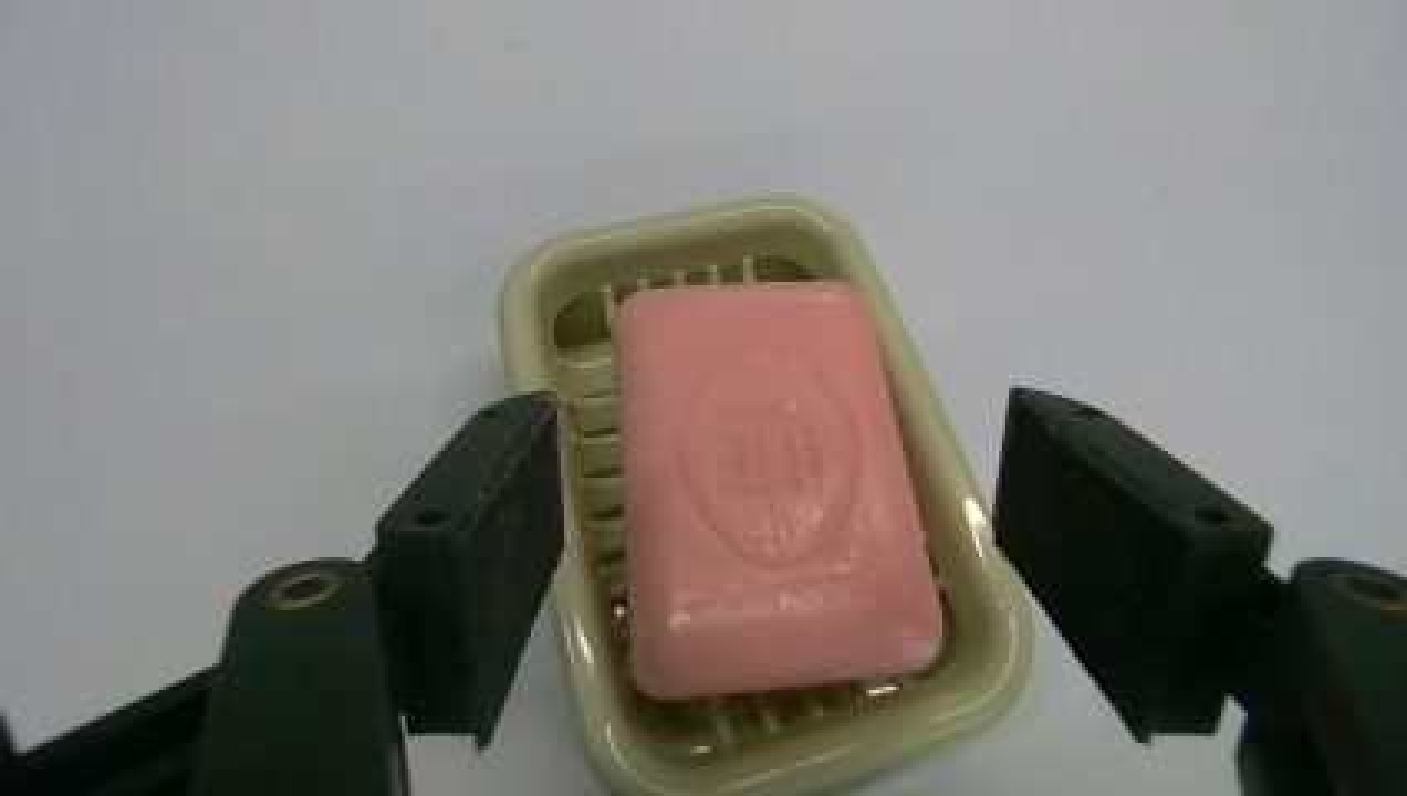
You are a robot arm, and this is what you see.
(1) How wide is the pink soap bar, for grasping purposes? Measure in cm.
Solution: 5.0 cm.
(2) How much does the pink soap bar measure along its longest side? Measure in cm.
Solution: 7.4 cm.
